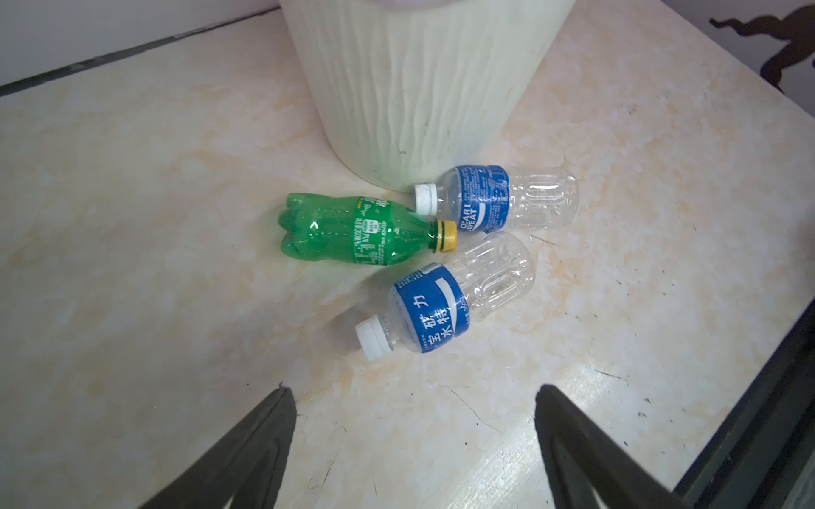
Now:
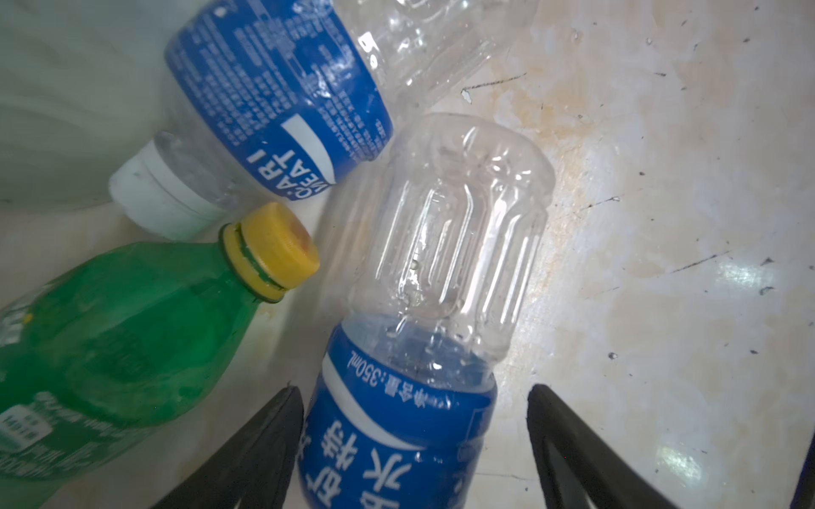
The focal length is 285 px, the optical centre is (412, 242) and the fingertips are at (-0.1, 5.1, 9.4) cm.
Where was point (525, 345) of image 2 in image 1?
[509, 352]
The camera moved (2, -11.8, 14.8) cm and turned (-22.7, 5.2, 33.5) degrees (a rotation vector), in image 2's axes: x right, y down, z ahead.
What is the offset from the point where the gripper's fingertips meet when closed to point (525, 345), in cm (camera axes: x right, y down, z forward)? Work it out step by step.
Same point in image 1: (509, 352)
Lens distortion: small
With the camera's turn undone = (509, 352) rotated by (22.7, -5.2, -33.5) degrees = (490, 179)
Parallax in y = 179 - 345 = -166 px
Pixels from centre = 179 - 242 = -63 px
Depth = (focal length × move down - pixels from centre × move ahead) / parallax = (285 × (-11.8) - (-63) × 14.8) / (-166) = (-3363 - (-932.4)) / (-166) = -2430.6 / (-166) = 14.6 cm
Right of the camera ≈ 5.8 cm
Down from the camera ≈ 4.9 cm
Offset = (right, down, depth) - fingertips = (5.8, 4.9, 14.6) - (-0.1, 5.1, 9.4) = (5.9, -0.2, 5.2) cm
Between the fingers? no
